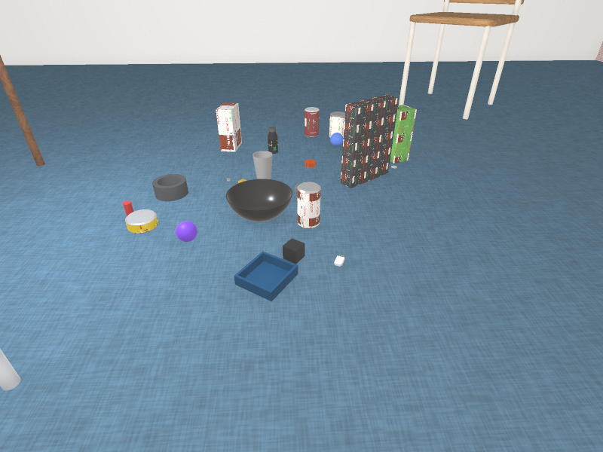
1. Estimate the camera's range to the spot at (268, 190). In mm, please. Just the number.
1182
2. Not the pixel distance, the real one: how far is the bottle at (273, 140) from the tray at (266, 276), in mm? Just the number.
779
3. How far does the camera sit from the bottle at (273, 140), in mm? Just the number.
1508
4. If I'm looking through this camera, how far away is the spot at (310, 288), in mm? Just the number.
857
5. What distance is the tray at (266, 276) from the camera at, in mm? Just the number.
890
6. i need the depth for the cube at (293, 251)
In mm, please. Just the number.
914
